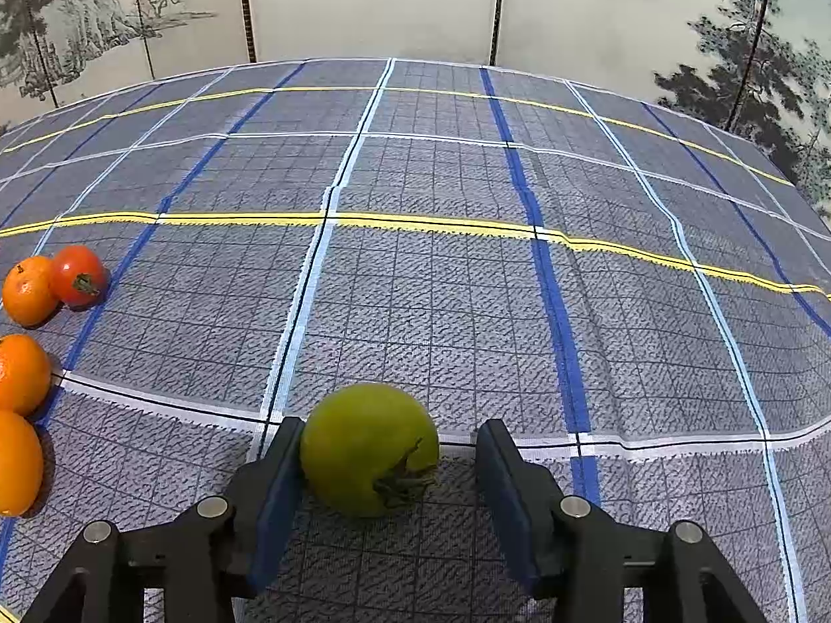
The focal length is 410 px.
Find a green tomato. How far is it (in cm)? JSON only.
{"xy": [370, 441], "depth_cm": 9.6}
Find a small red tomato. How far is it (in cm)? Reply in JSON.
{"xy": [80, 277], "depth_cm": 14.9}
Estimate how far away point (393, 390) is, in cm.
10.7
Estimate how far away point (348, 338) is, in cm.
15.3
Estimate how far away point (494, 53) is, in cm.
64.4
